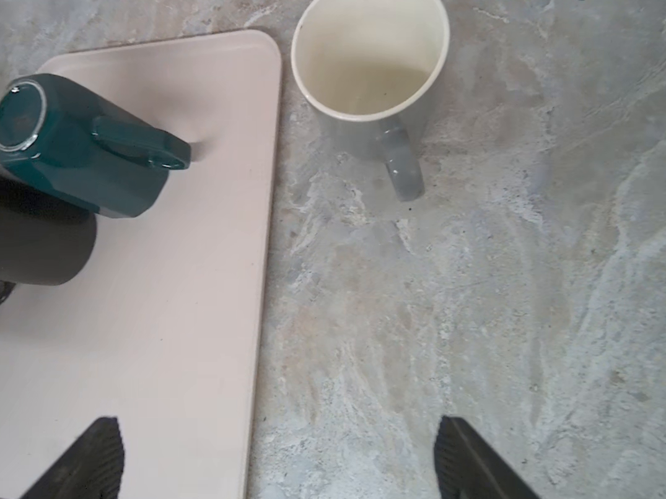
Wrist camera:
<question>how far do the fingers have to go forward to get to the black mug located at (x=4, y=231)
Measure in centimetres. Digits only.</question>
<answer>19.1</answer>
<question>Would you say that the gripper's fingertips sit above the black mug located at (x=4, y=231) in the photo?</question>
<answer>no</answer>
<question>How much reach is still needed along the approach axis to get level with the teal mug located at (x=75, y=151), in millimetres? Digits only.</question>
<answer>202</answer>
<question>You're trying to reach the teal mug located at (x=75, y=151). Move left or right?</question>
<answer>left</answer>
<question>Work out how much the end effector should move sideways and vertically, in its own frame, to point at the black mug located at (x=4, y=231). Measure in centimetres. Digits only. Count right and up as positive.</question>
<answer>[-19.6, -6.5]</answer>
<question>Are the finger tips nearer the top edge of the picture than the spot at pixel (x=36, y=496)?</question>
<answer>yes</answer>
